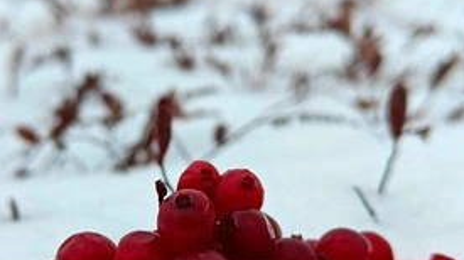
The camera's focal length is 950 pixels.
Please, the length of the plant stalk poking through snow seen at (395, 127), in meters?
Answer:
It measures roughly 0.025 m.
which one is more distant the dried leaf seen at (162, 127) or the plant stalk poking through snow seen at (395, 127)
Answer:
My answer is the plant stalk poking through snow.
